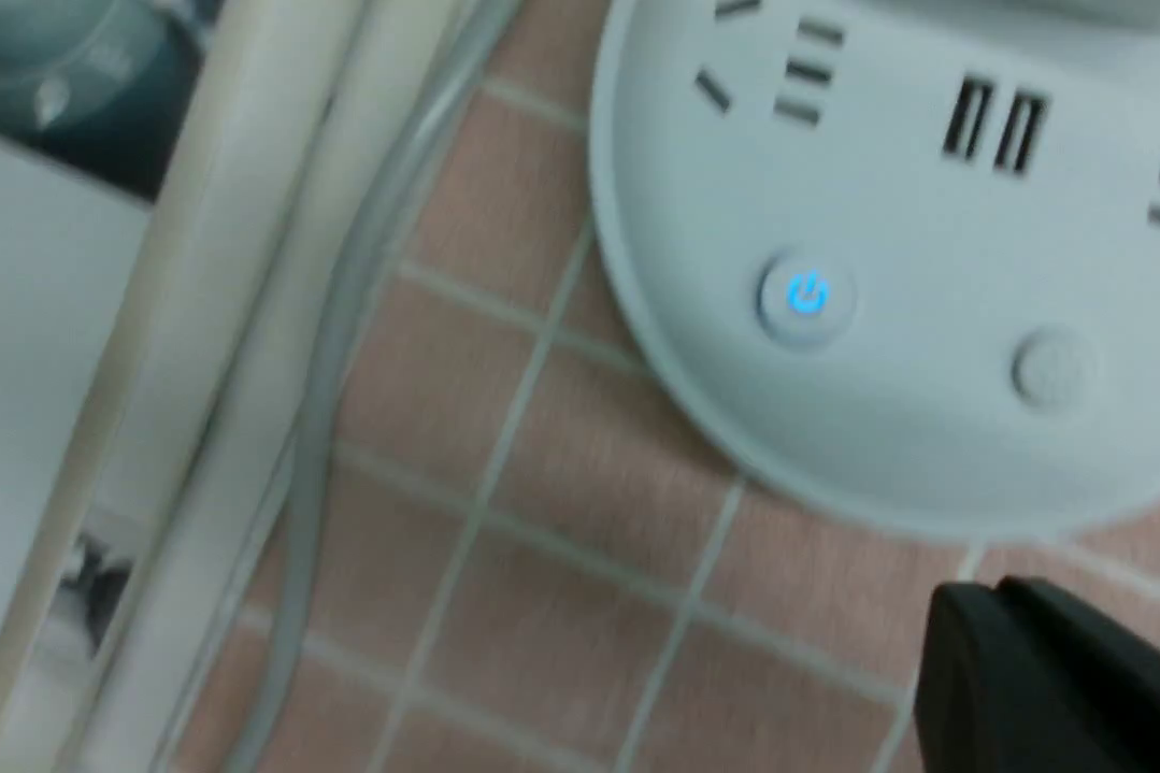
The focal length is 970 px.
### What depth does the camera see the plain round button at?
16.4 centimeters

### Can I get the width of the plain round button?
1.4 centimeters

